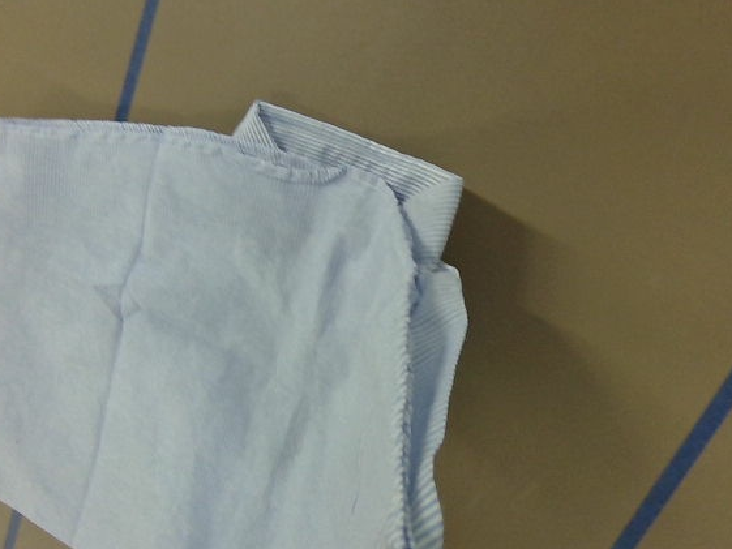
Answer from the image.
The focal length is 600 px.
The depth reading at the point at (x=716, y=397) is 30.7 centimetres.
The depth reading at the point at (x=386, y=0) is 33.2 centimetres.
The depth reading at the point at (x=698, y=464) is 31.4 centimetres.
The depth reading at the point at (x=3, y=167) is 43.6 centimetres.
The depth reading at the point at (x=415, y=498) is 18.6 centimetres.
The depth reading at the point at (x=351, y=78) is 34.5 centimetres.
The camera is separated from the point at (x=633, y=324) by 31.5 centimetres.
